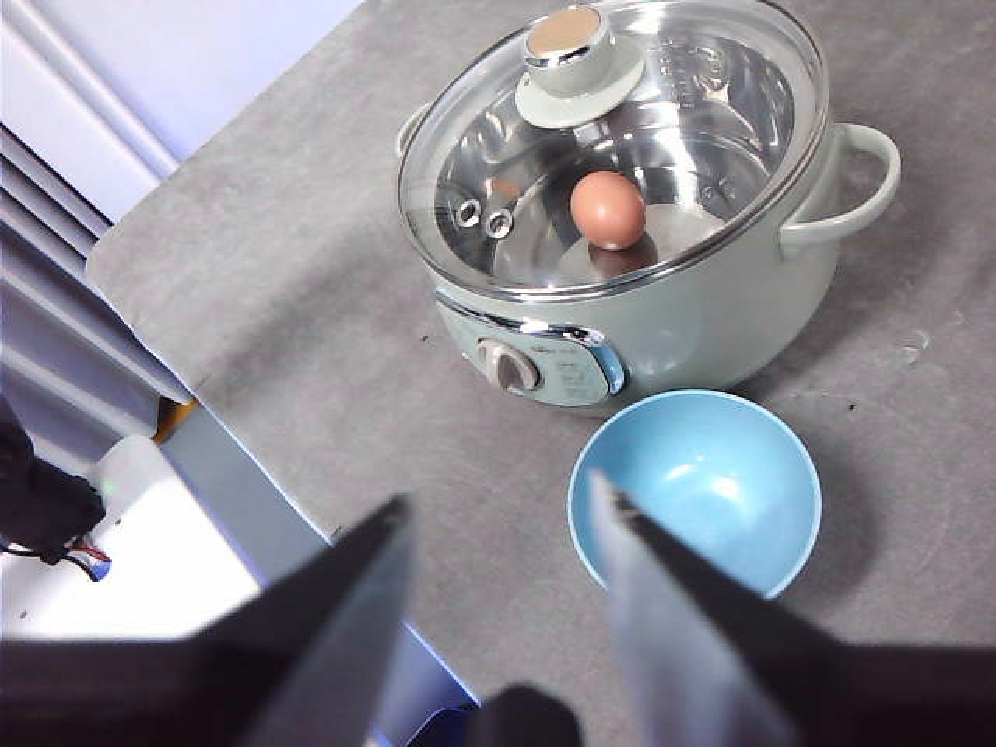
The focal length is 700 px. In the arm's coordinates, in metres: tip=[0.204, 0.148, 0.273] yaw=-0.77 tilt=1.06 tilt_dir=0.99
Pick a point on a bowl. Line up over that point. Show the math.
Bowl: pixel (704, 459)
Spot straight below the gripper: below the picture
Offset right in the picture ≈ 0.039 m
Offset up in the picture ≈ 0.138 m
Picture right, in the arm's axes = (cos(yaw), sin(yaw)) = (cos(-0.77), sin(-0.77)) = (0.718, -0.696)
Picture up, in the arm's axes = (-sin(yaw), cos(yaw)) = (0.696, 0.718)
Move = offset right × picture right + offset up × picture up = 0.039 × (0.718, -0.696) + 0.138 × (0.696, 0.718) = (0.124, 0.072) m
New position = tip + move = (0.204, 0.148) + (0.124, 0.072) = (0.328, 0.220) m
Distance to move = √(0.124² + 0.072²) = 0.143 m
Lined up to begin with (within 0.02 m)? 0.143 ≥ 0.02, so no
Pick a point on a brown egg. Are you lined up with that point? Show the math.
Brown egg: pixel (607, 201)
Spot straight below the gripper: below the picture
Offset right in the picture ≈ 0.009 m
Offset up in the picture ≈ 0.279 m
Picture right, in the arm's axes = (cos(yaw), sin(yaw)) = (cos(-0.77), sin(-0.77)) = (0.718, -0.696)
Picture up, in the arm's axes = (-sin(yaw), cos(yaw)) = (0.696, 0.718)
Move = offset right × picture right + offset up × picture up = 0.009 × (0.718, -0.696) + 0.279 × (0.696, 0.718) = (0.201, 0.194) m
New position = tip + move = (0.204, 0.148) + (0.201, 0.194) = (0.405, 0.342) m
Distance to move = √(0.201² + 0.194²) = 0.279 m
Lined up (within 0.02 m)? 0.279 ≥ 0.02, so no
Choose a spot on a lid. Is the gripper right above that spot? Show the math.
Lid: pixel (696, 100)
Spot straight below the gripper: below the picture
Offset right in the picture ≈ 0.072 m
Offset up in the picture ≈ 0.337 m
Picture right, in the arm's axes = (cos(yaw), sin(yaw)) = (cos(-0.77), sin(-0.77)) = (0.718, -0.696)
Picture up, in the arm's axes = (-sin(yaw), cos(yaw)) = (0.696, 0.718)
Move = offset right × picture right + offset up × picture up = 0.072 × (0.718, -0.696) + 0.337 × (0.696, 0.718) = (0.286, 0.192) m
New position = tip + move = (0.204, 0.148) + (0.286, 0.192) = (0.490, 0.340) m
Distance to move = √(0.286² + 0.192²) = 0.344 m
Lined up (within 0.02 m)? 0.344 ≥ 0.02, so no
